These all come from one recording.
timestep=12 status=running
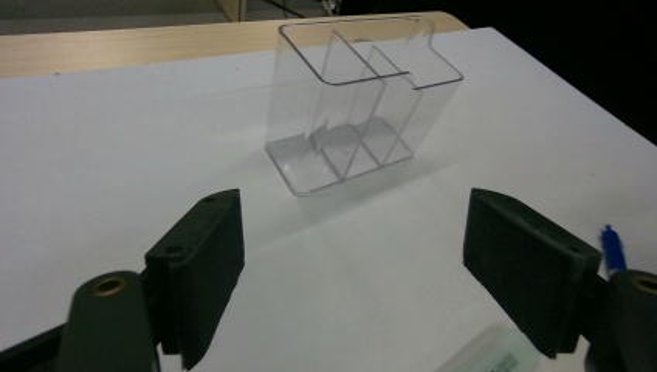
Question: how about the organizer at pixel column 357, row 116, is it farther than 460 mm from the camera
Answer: no

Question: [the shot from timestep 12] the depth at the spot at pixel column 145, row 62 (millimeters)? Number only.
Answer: 340

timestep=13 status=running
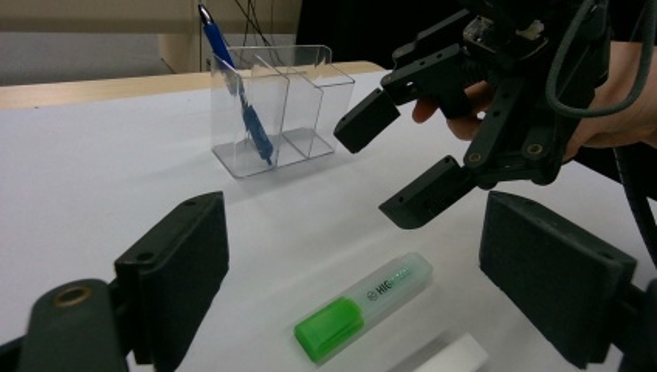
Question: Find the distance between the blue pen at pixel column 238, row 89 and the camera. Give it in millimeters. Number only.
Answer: 270

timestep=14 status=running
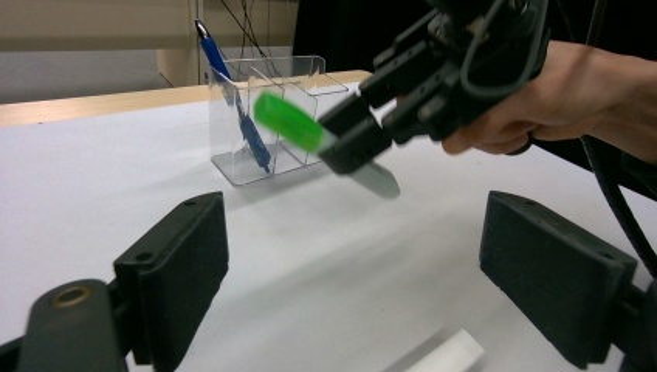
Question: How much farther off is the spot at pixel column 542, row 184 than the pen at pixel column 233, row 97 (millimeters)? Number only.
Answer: 169

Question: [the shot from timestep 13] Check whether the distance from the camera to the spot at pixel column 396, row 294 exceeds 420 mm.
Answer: no

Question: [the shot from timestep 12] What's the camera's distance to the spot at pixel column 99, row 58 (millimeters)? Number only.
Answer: 330

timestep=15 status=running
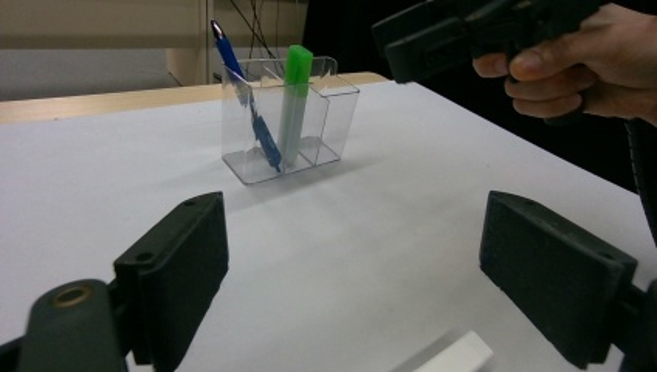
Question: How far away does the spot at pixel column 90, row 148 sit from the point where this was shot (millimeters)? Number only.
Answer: 329

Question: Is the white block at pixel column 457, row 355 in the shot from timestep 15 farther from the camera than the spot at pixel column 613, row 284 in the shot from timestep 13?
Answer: yes

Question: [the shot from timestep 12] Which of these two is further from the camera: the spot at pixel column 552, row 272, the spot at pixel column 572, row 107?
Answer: spot at pixel column 572, row 107

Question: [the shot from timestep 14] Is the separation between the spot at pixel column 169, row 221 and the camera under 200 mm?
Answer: yes

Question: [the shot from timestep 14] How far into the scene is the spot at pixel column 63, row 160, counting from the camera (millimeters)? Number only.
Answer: 311

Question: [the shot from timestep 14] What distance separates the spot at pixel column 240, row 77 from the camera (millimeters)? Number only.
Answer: 317

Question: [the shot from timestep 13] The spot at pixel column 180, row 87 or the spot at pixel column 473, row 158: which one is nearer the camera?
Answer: spot at pixel column 473, row 158

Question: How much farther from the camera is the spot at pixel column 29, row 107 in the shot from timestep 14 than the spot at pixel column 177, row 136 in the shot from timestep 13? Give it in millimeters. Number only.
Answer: 54

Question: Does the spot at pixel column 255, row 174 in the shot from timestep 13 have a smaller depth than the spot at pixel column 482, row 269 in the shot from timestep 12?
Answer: no

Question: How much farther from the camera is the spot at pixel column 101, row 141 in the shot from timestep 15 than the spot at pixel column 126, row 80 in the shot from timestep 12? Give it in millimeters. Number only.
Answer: 50

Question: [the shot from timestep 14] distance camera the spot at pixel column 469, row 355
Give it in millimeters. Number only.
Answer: 208

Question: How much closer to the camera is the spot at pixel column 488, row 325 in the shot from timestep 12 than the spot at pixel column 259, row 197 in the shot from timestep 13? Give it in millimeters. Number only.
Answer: 81

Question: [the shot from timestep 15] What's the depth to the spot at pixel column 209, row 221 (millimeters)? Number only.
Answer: 86

